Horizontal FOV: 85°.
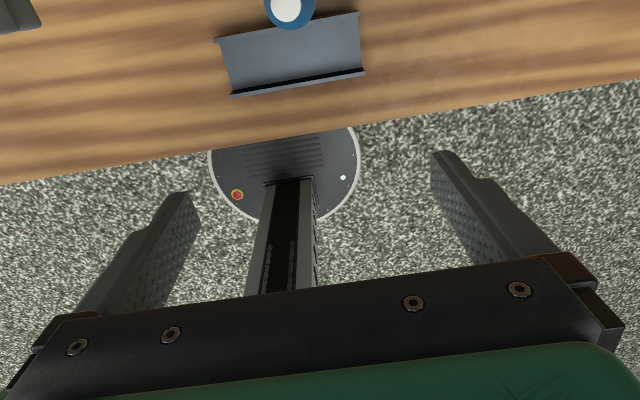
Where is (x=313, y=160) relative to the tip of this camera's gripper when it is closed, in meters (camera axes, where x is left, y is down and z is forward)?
(0.020, -0.142, 1.143)

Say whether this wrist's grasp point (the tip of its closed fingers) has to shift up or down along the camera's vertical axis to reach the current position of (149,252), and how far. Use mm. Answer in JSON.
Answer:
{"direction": "down", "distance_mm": 23}

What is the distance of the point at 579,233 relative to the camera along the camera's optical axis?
1871mm

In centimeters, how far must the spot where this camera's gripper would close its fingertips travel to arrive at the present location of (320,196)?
122.7

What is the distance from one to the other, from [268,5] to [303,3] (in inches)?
1.62

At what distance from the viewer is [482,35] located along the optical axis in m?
0.564

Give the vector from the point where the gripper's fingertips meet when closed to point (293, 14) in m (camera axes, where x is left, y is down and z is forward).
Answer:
(0.022, -0.178, 0.182)

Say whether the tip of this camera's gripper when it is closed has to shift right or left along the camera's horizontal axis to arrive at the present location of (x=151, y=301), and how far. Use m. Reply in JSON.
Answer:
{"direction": "left", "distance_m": 0.053}

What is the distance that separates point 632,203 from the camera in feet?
5.834

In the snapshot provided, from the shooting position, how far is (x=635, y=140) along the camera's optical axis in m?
1.596

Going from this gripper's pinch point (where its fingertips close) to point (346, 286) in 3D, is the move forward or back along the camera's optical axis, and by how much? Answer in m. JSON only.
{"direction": "back", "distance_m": 0.088}

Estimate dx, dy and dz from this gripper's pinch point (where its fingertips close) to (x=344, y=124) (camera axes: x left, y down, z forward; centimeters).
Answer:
(-4.9, -13.2, 47.1)

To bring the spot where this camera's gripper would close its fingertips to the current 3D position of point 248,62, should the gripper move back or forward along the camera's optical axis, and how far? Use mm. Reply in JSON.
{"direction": "forward", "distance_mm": 406}

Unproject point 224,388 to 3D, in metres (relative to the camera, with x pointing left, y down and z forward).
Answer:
(0.017, 0.033, 0.061)

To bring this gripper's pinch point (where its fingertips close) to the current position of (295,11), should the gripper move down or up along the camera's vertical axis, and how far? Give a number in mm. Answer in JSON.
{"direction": "up", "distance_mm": 181}

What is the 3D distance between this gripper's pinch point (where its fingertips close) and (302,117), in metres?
0.485

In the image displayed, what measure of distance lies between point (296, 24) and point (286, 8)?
5.9cm

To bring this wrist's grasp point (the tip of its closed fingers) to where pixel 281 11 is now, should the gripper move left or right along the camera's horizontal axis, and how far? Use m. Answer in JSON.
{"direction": "left", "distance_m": 0.033}

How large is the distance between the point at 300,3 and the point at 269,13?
0.230ft

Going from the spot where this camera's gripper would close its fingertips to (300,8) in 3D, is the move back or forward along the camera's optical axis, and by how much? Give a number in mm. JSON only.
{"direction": "forward", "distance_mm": 180}
